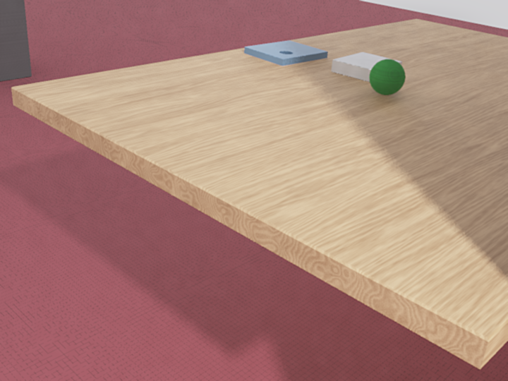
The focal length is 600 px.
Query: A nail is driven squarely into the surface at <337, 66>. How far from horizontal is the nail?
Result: ~0°
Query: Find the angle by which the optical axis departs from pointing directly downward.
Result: ~64°
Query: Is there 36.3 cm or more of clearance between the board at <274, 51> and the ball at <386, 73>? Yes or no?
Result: no
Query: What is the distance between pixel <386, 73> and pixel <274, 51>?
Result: ~27.1 cm
